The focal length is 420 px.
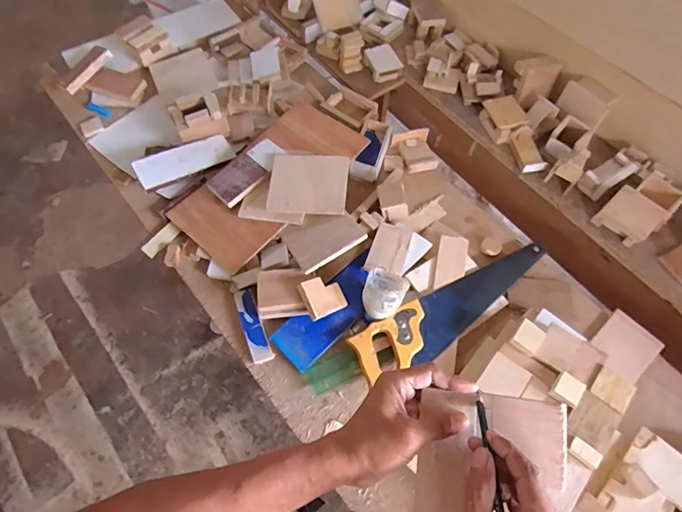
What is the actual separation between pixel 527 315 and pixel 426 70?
1.893ft

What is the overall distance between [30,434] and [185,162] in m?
1.090

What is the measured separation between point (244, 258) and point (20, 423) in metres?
1.145

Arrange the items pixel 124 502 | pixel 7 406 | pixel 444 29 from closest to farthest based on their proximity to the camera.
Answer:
pixel 124 502 < pixel 444 29 < pixel 7 406

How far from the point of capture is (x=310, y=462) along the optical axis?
0.364 meters

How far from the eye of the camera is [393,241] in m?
0.755

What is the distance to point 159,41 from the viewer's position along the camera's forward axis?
960 mm

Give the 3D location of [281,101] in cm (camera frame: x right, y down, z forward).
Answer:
(-12.5, -32.3, 88.6)

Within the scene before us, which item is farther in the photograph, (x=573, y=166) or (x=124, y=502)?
(x=573, y=166)

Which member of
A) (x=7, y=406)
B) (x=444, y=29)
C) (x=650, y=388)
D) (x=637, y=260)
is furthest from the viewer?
(x=7, y=406)

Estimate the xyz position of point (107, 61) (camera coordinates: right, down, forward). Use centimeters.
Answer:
(-51.1, -42.6, 92.5)

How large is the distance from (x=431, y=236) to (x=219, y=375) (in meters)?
0.955

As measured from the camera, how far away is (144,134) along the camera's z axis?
926 mm

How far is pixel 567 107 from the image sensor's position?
856mm

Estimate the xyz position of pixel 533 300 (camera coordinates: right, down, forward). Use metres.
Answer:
(0.333, 0.077, 0.733)

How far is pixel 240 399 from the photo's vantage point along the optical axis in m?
1.390

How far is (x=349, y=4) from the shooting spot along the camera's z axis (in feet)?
3.267

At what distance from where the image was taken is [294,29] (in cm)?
102.2

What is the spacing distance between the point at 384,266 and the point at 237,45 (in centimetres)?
66.5

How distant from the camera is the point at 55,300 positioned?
4.934ft

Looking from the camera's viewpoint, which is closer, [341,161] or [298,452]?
[298,452]

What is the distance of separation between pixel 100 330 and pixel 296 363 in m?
1.102
